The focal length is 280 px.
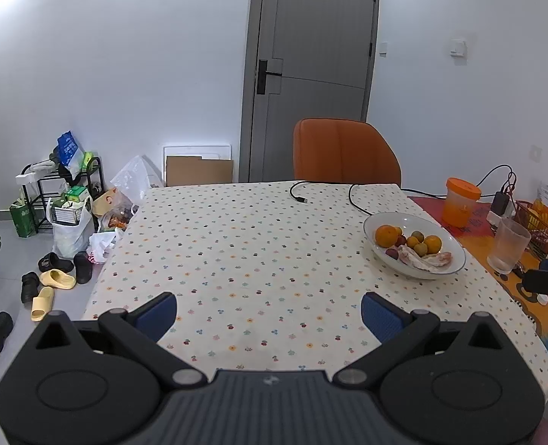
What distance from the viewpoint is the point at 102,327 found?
3.03 inches

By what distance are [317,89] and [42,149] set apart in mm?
2053

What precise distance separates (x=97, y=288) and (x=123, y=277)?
1.79 inches

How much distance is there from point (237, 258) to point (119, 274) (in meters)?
0.188

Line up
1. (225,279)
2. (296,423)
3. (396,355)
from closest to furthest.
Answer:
1. (296,423)
2. (396,355)
3. (225,279)

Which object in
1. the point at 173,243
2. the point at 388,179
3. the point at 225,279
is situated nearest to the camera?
the point at 225,279

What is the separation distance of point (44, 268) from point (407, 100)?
2.405 metres

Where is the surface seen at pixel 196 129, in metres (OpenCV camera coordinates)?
(-0.514, -0.621, 1.754)

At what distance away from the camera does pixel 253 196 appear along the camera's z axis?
2.139ft

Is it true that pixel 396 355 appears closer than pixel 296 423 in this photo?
No

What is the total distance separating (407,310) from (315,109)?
171.9 cm

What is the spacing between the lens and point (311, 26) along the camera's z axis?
1.525 meters

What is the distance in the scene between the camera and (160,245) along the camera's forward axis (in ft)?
1.480

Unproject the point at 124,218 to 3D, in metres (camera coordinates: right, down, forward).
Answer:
(-0.981, -0.027, 1.674)

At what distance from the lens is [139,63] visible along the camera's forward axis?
1.451m

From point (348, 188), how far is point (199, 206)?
406 millimetres

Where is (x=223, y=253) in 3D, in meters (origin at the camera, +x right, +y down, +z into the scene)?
(-0.081, 0.050, 0.451)

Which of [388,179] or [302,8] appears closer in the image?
[388,179]

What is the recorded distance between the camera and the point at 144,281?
372mm

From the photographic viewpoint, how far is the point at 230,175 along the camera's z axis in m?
1.865

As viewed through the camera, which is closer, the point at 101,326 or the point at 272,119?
the point at 101,326

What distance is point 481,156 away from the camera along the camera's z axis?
94.2cm

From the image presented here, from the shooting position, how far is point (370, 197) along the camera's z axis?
70.6 centimetres
